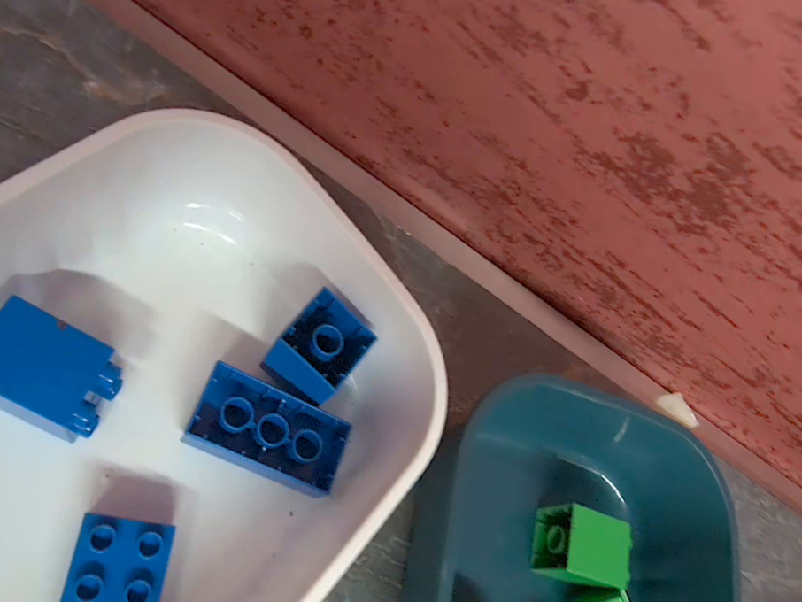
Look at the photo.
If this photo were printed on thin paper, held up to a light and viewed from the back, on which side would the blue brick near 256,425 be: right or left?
Right.
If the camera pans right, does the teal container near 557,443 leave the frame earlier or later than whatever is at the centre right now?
Later.
